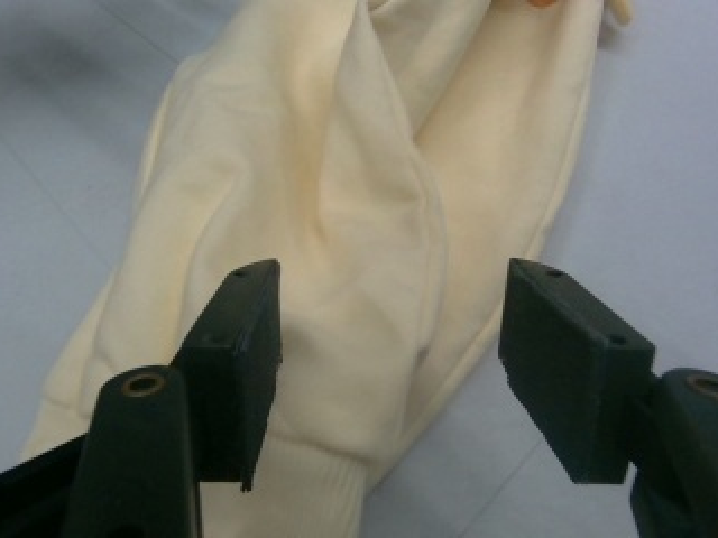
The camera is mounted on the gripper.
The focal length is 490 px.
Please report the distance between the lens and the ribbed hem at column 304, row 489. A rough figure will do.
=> approx. 13 centimetres
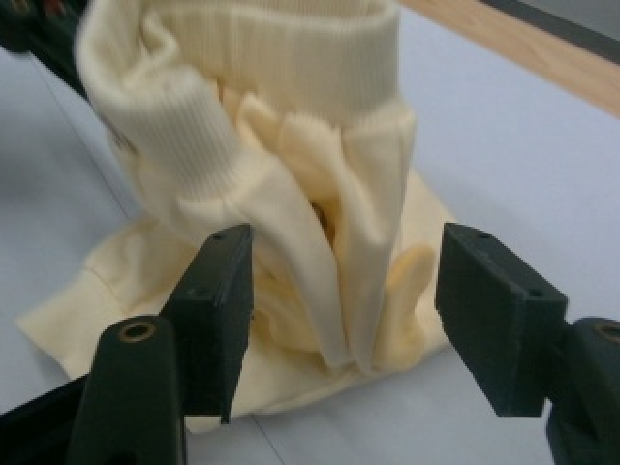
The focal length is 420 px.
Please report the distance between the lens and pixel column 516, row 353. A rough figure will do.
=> approx. 7 centimetres
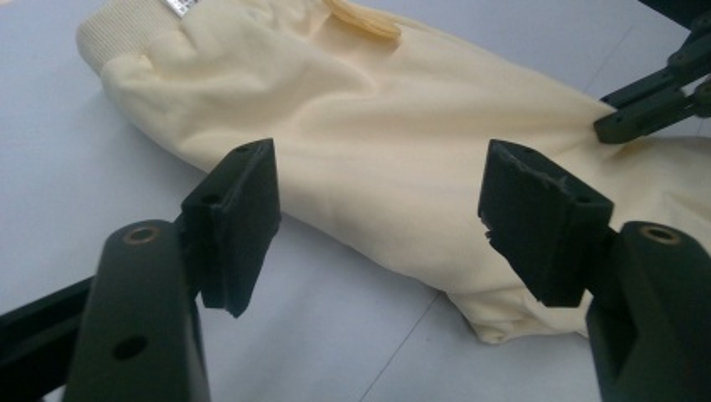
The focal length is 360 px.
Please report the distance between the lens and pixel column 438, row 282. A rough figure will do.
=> approx. 17 centimetres
